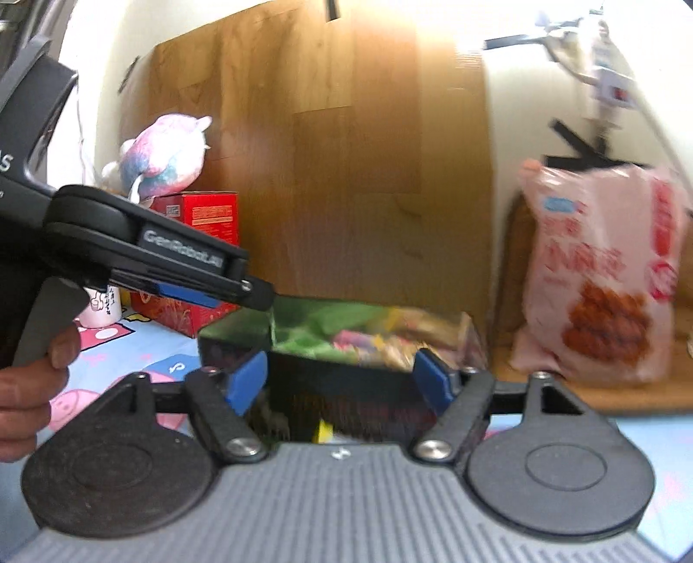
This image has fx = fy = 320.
| the point at x=375, y=95 z-depth (cm) | 37.2 |
| 3D distance between the point at x=337, y=503 and the point at x=261, y=181 (cm) | 48.1 |
| depth of the point at x=155, y=170 (cm) | 39.0 |
| measured distance the point at x=475, y=211 to the point at x=155, y=170 (cm) | 43.5 |
| the point at x=337, y=503 depth from viewpoint (cm) | 4.3 |
